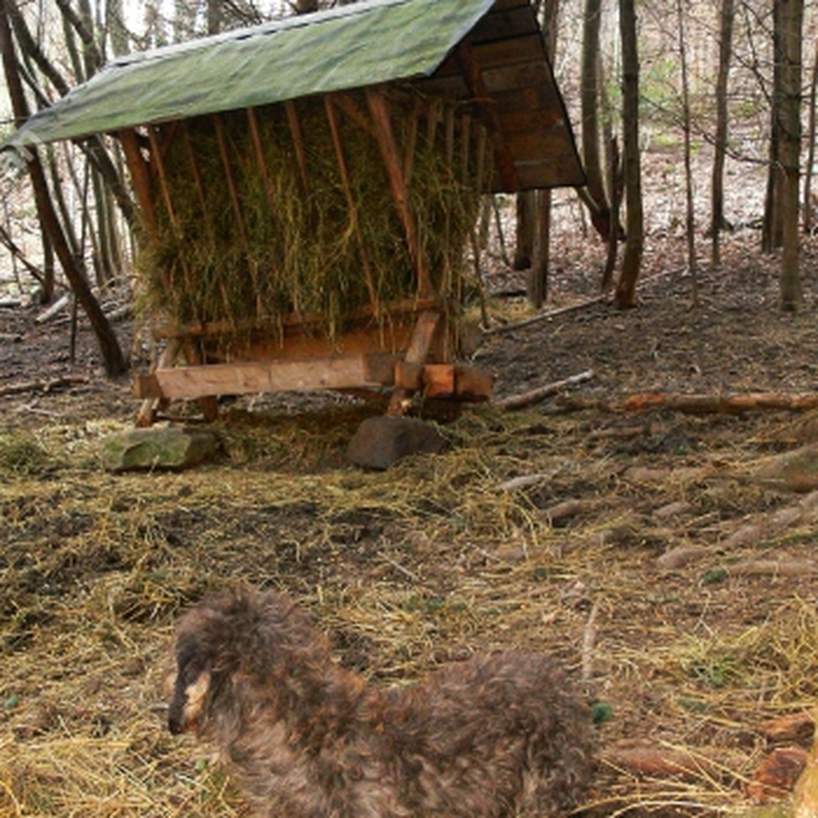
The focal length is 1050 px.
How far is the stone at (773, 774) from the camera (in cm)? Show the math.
Edge pixels: (791, 746), (762, 803)
Physical span ≈ 17.7 cm
Span in the image = √((791 - 762)² + (803 - 746)²) = 64 px
Distance from the camera = focal length · physical span / span in the image = 1050 · 17.7 / 64 = 290.4 cm
